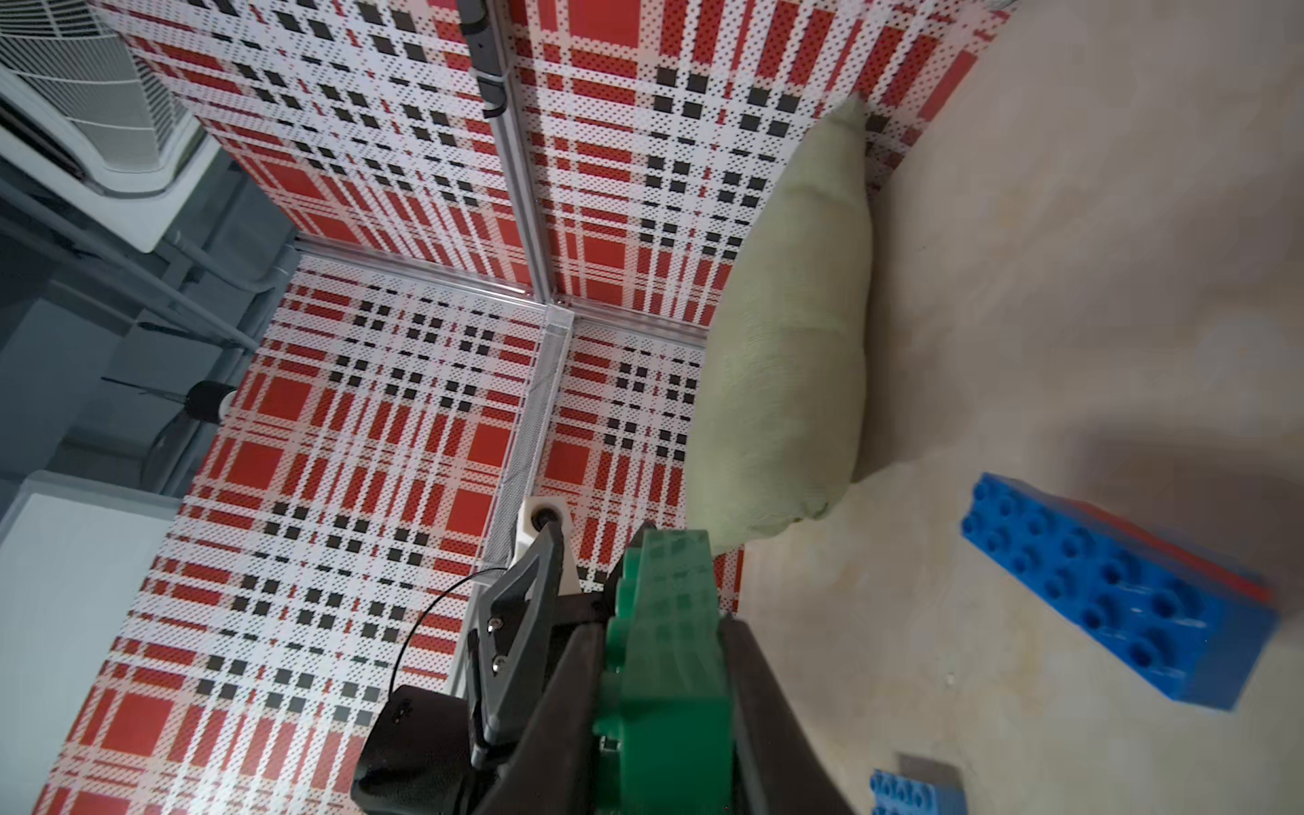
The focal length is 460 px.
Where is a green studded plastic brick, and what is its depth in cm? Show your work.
Position in the image: (663, 700)
Edges: (604, 673), (725, 672)
Apparent size = √((725 - 604)² + (673 - 672)²) = 121 px
Physical size ≈ 2.1 cm
Depth = focal length · physical size / apparent size = 460 · 2.1 / 121 = 8.0 cm
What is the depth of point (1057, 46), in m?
0.308
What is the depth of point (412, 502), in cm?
79.1
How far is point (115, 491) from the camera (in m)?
0.753
